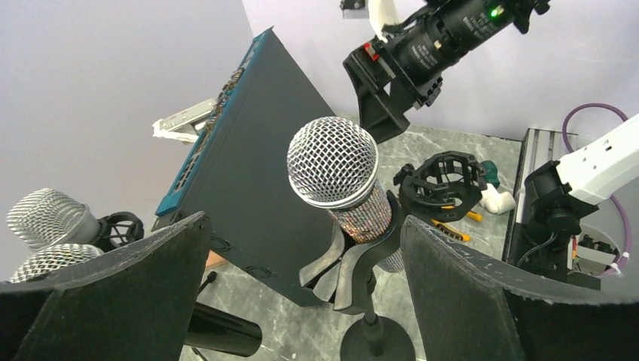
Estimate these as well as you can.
Depth-wise, along the approach, the silver-grilled black microphone at pixel (50, 219) lies in front of the fingers by 2 inches.
With respect to the fingers, the silver-grilled black microphone at pixel (50, 219) is located on the left.
